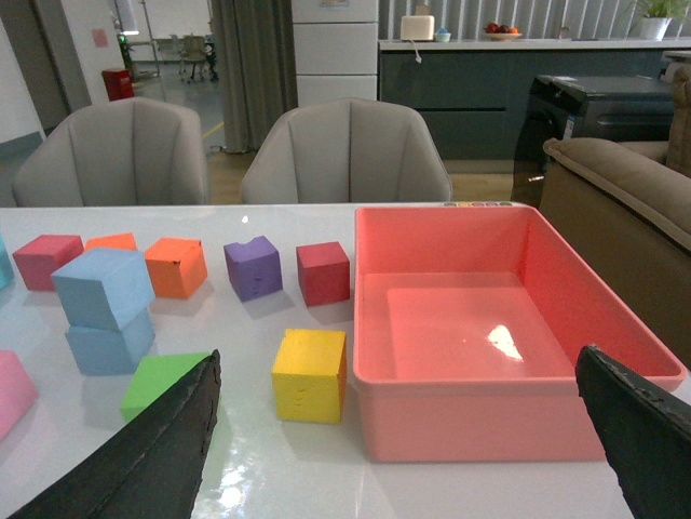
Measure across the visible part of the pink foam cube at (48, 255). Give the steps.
Actual span ≈ 8.1 cm
Edges: (48, 235), (48, 290)
Span in the image = 290 − 235 = 55 px
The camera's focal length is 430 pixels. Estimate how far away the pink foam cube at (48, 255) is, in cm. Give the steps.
Distance = focal length × actual span / span in the image = 430 × 8.1 / 55 = 63.3 cm
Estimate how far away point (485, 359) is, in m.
0.476
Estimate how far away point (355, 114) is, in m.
1.058
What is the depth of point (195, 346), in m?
0.509
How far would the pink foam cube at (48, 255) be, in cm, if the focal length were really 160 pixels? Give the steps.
Distance = focal length × actual span / span in the image = 160 × 8.1 / 55 = 23.6 cm
